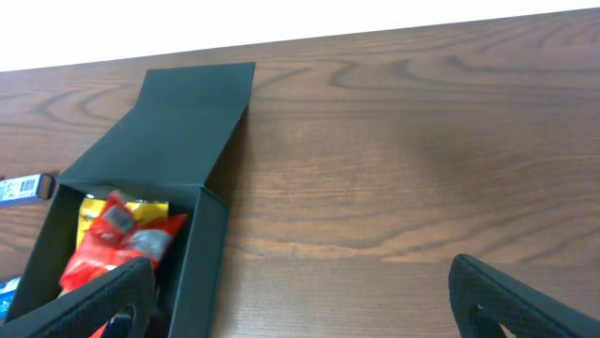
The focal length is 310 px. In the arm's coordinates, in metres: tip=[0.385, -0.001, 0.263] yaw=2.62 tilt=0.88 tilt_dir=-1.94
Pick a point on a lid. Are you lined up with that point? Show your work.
Lid: at (161, 146)
Where the gripper would land if lowered straight down: (343, 300)
Gap right in the picture ≈ -0.221 m
Gap up in the picture ≈ 0.182 m
Picture right, in the arm's axes = (cos(yaw), sin(yaw)) = (cos(2.62), sin(2.62)) = (-0.867, 0.498)
Picture up, in the arm's axes = (-sin(yaw), cos(yaw)) = (-0.498, -0.867)
Move = gap right × picture right + gap up × picture up = -0.221 × (-0.867, 0.498) + 0.182 × (-0.498, -0.867) = (0.101, -0.268) m
New position = tip + move = (0.385, -0.001) + (0.101, -0.268) = (0.486, -0.269) m
Distance to move = √(0.101² + (-0.268)²) = 0.286 m
Lined up (within 0.02 m)? 0.286 ≥ 0.02, so no
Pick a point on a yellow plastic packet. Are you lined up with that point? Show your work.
Yellow plastic packet: at (148, 210)
Where the gripper would land if lowered straight down: (343, 300)
Gap right in the picture ≈ -0.248 m
Gap up in the picture ≈ 0.109 m
Picture right, in the arm's axes = (cos(yaw), sin(yaw)) = (cos(2.62), sin(2.62)) = (-0.867, 0.498)
Picture up, in the arm's axes = (-sin(yaw), cos(yaw)) = (-0.498, -0.867)
Move = gap right × picture right + gap up × picture up = -0.248 × (-0.867, 0.498) + 0.109 × (-0.498, -0.867) = (0.161, -0.218) m
New position = tip + move = (0.385, -0.001) + (0.161, -0.218) = (0.546, -0.219) m
Distance to move = √(0.161² + (-0.218)²) = 0.271 m
Lined up (within 0.02 m)? 0.271 ≥ 0.02, so no
